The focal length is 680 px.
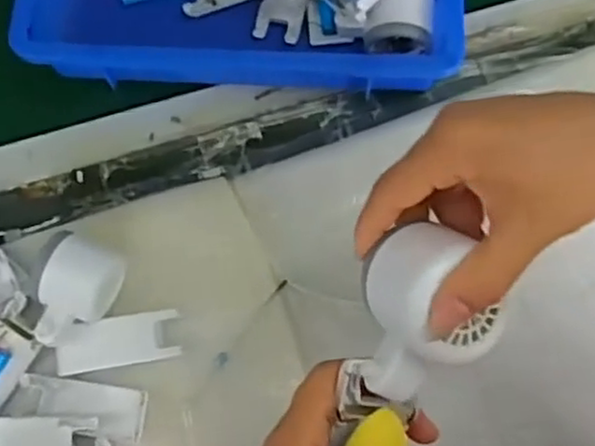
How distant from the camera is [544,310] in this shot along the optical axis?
0.551m

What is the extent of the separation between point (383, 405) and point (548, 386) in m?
0.269

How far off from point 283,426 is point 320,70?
35.9 centimetres

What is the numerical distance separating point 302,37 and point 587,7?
261 millimetres

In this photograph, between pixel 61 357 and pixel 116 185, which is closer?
pixel 61 357

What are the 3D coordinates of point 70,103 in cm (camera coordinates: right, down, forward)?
(-33.8, -17.9, 101.0)

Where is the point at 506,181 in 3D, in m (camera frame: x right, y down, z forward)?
(0.087, -0.017, 0.282)

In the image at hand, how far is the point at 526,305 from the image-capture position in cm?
55.1

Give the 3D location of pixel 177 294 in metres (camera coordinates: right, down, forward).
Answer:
(-0.095, 0.056, 0.544)

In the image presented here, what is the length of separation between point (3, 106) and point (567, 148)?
0.893 m

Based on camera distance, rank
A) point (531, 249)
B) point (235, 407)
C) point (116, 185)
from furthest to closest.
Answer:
point (116, 185) → point (235, 407) → point (531, 249)

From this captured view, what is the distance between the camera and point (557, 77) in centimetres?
59.4

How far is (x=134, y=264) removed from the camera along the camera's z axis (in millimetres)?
547

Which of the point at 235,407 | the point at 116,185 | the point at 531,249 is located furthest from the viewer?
the point at 116,185

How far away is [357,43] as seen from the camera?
59.2cm

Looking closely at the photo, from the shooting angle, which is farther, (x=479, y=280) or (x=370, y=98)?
(x=370, y=98)

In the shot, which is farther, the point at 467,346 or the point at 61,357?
the point at 61,357

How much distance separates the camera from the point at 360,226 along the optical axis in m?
0.330

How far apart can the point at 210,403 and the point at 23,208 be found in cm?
22.9

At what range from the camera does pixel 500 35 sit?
611 mm

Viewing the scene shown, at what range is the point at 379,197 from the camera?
1.052 ft

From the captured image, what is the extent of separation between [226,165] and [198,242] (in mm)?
75

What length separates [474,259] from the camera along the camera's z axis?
288 mm
